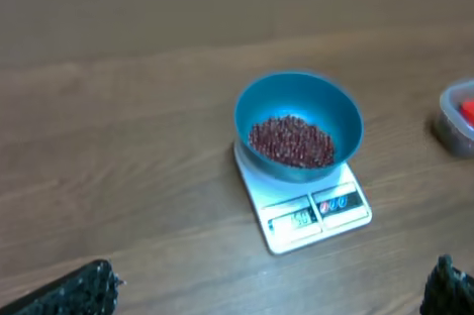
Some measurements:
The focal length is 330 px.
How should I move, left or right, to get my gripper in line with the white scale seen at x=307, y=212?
Right
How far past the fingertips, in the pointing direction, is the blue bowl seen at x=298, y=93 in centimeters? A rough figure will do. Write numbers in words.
Forty-one centimetres
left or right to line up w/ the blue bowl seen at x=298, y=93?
Right
